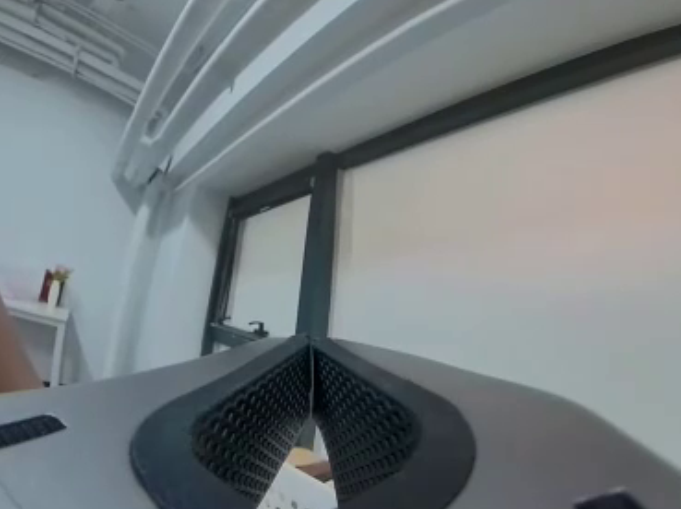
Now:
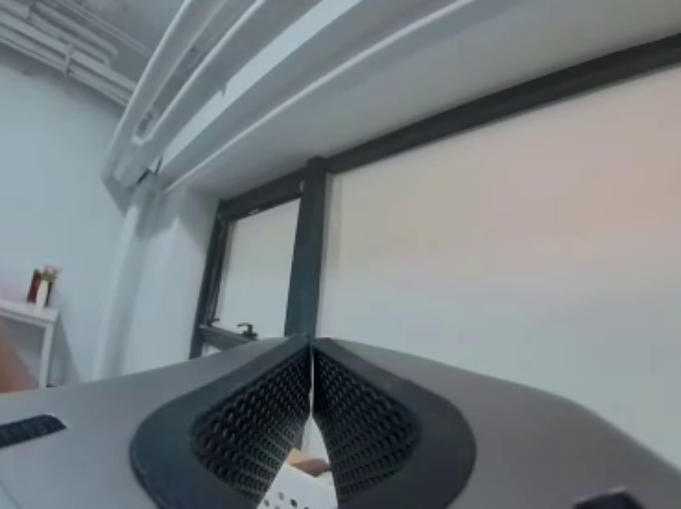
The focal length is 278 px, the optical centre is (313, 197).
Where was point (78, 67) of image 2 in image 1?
[86, 68]
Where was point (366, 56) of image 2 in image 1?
[374, 48]
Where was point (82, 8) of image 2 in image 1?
[88, 9]
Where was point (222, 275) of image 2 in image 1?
[232, 273]
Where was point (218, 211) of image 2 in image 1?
[229, 208]
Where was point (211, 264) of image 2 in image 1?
[222, 262]
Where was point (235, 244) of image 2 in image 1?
[245, 241]
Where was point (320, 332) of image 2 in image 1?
[328, 331]
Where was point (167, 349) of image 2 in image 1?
[178, 348]
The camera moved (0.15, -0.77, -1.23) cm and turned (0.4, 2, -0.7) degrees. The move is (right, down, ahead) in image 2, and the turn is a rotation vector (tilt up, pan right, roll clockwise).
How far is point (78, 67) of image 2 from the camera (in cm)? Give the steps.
In image 1: (86, 68)
Lens distortion: too large to triangulate
Estimated depth ≈ 182.6 cm
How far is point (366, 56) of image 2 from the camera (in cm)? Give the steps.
In image 1: (374, 48)
Lens distortion: too large to triangulate
Estimated depth ≈ 84.4 cm
